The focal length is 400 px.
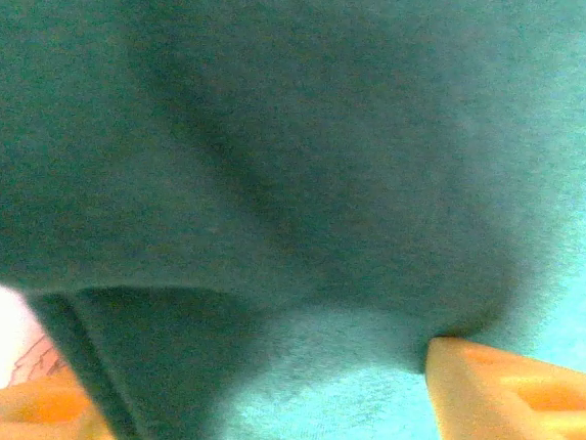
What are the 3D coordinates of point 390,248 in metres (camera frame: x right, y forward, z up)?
(0.020, 0.083, -0.006)

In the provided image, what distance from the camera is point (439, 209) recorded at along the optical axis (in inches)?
3.26

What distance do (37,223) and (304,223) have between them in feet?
0.156

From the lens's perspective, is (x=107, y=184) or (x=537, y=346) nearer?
(x=107, y=184)

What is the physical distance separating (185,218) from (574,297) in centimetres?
9.4

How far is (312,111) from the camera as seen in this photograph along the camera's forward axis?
0.074m

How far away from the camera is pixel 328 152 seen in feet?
0.250

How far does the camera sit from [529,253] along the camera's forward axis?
90 mm

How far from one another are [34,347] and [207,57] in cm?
6.4

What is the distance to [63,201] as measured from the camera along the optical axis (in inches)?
2.65

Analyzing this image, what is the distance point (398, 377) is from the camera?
0.319 ft

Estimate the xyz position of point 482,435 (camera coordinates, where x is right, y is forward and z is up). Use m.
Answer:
(0.033, 0.070, -0.038)

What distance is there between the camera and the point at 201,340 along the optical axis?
8.2 cm

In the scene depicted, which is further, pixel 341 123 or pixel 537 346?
pixel 537 346

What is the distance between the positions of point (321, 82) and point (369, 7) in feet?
0.050

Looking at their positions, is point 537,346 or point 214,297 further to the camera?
point 537,346

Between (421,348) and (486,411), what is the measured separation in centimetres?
2.7

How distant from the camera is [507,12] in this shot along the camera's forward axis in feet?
0.239

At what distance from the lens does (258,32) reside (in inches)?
2.64

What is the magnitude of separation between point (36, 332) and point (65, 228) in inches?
0.91

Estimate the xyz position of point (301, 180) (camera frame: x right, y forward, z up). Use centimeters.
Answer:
(0.2, 7.7, 0.8)
